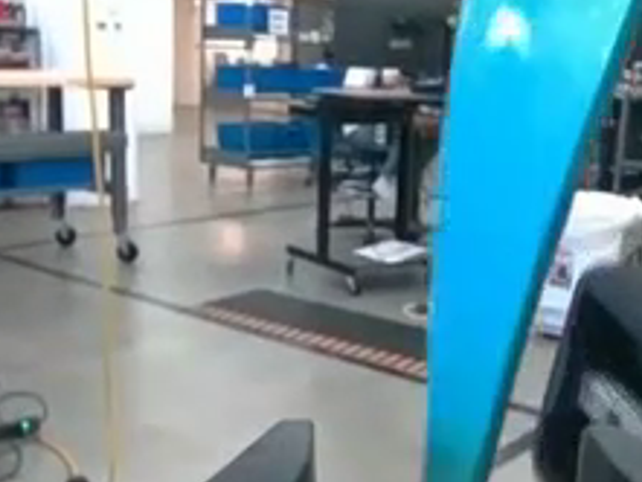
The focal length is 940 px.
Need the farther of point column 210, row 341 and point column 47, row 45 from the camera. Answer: point column 47, row 45
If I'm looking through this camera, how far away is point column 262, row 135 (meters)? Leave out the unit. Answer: 5.95
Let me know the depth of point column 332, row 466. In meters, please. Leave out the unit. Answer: 2.71
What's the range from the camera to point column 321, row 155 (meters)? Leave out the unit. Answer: 4.65
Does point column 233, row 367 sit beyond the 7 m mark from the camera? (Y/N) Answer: N.
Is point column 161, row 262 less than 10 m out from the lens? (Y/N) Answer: Y.
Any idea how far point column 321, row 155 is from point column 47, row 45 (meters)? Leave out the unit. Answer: 2.24
